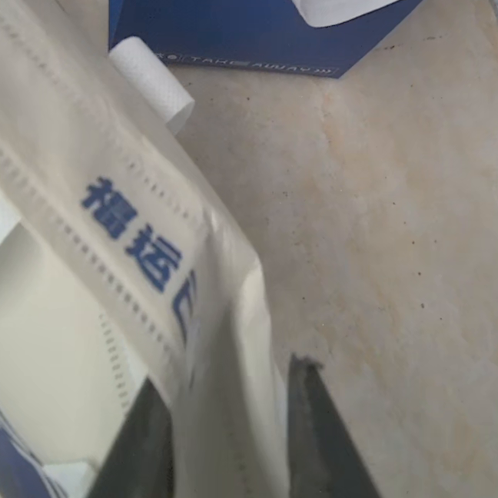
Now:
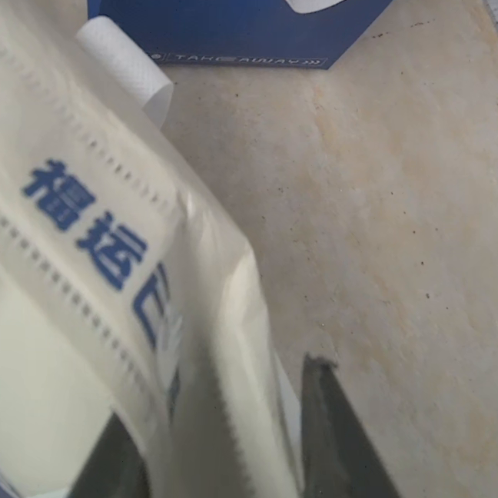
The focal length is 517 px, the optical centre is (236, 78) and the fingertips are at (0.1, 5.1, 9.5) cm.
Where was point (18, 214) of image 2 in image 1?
[78, 223]
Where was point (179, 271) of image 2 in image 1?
[205, 278]
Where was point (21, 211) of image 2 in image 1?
[81, 221]
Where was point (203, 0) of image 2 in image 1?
[221, 8]
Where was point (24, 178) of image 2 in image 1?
[82, 192]
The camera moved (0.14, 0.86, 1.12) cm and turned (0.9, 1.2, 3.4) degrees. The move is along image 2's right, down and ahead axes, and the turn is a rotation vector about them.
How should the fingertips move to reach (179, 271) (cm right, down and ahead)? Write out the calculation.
Same point in image 1: (205, 278)
Lens distortion: small, but non-square pixels can throw off triangulation
Depth ≈ 8.8 cm
Right of the camera ≈ -1.0 cm
Down from the camera ≈ 3.1 cm
Offset = (right, down, depth) − fingertips = (-1.0, 3.1, 8.8) − (0.1, 5.1, 9.5) = (-1.1, -2.0, -0.7) cm
Between the fingers? no
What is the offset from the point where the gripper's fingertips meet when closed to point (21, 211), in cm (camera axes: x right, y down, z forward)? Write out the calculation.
Same point in image 1: (81, 221)
Lens distortion: small, but non-square pixels can throw off triangulation
Depth ≈ 7.7 cm
Right of the camera ≈ -3.2 cm
Down from the camera ≈ 1.8 cm
Offset = (right, down, depth) − fingertips = (-3.2, 1.8, 7.7) − (0.1, 5.1, 9.5) = (-3.3, -3.3, -1.8) cm
Between the fingers? no
